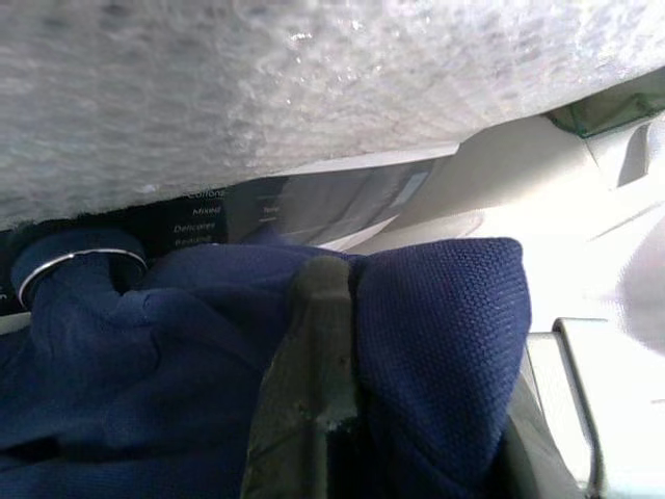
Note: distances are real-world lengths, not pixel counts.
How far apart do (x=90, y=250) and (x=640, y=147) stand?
477 mm

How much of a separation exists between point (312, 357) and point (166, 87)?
0.060 metres

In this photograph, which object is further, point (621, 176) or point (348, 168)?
point (621, 176)

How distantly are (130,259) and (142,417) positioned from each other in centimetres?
6.5

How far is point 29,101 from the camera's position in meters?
0.076

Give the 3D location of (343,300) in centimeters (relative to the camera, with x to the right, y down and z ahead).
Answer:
(0.1, 0.9, 6.9)

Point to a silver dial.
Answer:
[96, 251]

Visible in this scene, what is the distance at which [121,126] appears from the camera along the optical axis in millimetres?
91

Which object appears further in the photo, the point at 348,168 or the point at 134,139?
the point at 348,168

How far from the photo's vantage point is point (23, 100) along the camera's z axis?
7.5 centimetres

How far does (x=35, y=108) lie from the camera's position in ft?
0.257

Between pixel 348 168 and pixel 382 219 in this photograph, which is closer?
pixel 348 168

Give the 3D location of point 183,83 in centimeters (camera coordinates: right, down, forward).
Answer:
(-3.0, -3.3, 8.4)

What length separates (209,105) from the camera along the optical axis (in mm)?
95

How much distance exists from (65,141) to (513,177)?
0.466 meters

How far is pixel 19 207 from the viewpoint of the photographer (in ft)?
0.386

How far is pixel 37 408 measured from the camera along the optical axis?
138mm

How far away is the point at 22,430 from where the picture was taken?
13.6 cm

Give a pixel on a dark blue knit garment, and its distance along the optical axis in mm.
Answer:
(436, 313), 59 mm
